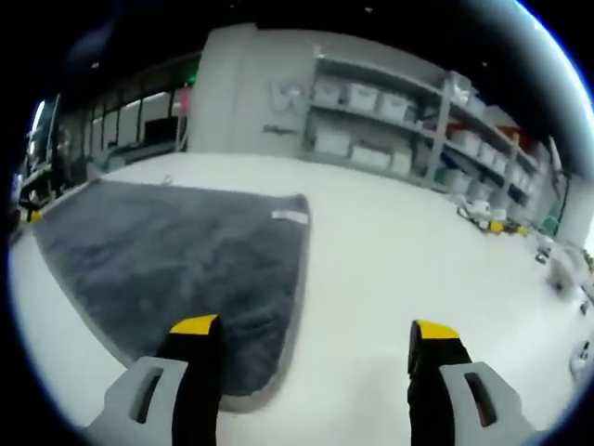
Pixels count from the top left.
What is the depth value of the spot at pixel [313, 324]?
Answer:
Approx. 13.6 centimeters.
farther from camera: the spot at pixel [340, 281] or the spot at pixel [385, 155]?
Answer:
The spot at pixel [385, 155].
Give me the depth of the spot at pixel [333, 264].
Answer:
Approx. 20.9 centimeters.
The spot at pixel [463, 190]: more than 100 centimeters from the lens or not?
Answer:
Yep.
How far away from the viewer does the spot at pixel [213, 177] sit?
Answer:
Approx. 45.6 centimeters.
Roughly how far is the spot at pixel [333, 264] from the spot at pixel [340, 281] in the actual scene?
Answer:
Approx. 2.7 centimeters.
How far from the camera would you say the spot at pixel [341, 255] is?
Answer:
Approx. 22.9 centimeters.
